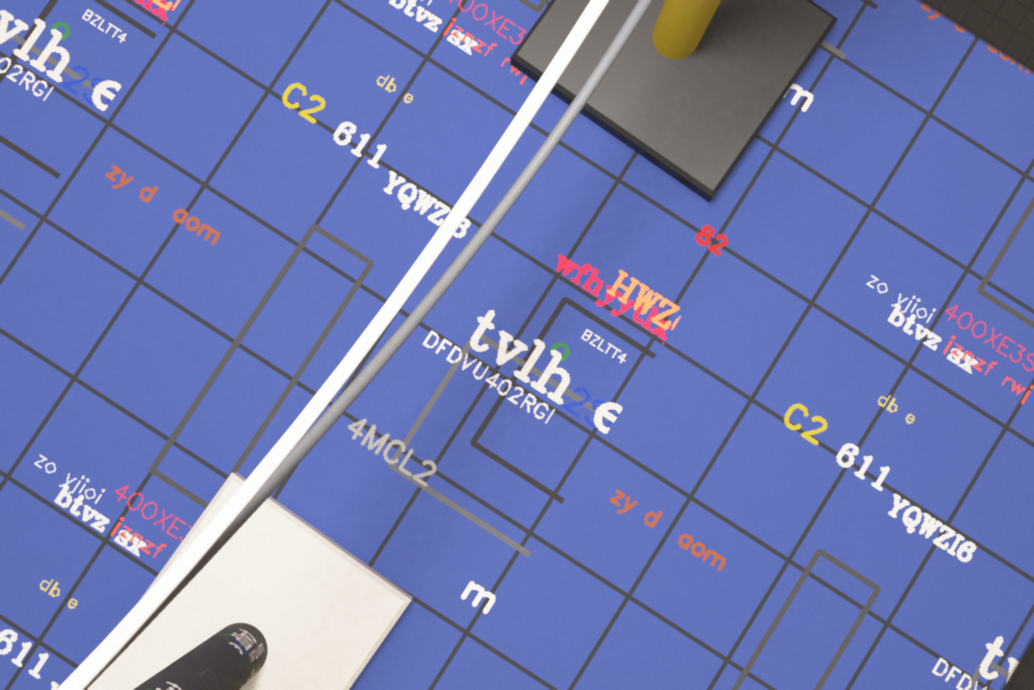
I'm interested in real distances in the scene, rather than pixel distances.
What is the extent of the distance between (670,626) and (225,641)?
18.9 centimetres

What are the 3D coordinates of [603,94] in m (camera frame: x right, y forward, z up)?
(0.037, 0.574, 0.108)

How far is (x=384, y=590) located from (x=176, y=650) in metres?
0.09

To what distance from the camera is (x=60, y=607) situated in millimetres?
565

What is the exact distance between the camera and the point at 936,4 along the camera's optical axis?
1341 millimetres

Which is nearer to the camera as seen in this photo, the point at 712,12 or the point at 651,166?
the point at 712,12

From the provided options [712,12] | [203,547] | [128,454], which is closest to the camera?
[203,547]

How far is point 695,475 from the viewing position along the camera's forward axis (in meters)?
0.58

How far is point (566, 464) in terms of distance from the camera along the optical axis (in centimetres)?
57.5

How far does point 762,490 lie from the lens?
1.892ft

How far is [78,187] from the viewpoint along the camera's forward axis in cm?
58.0

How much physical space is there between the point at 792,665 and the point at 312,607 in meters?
0.21

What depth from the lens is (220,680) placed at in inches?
17.94

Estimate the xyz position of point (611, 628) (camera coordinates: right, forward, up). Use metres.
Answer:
(0.040, 0.570, -0.121)

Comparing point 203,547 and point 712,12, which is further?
point 712,12

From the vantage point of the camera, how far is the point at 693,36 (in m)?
0.55

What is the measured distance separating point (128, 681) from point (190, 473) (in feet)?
0.29

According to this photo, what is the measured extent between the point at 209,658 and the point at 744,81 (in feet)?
1.06

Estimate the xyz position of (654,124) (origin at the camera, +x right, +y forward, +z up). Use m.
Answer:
(0.059, 0.573, 0.095)

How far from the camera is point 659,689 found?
1.865 ft

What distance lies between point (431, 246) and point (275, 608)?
29.9 cm

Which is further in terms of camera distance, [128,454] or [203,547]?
[128,454]

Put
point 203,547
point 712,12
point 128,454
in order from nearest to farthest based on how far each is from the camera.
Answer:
point 203,547, point 712,12, point 128,454
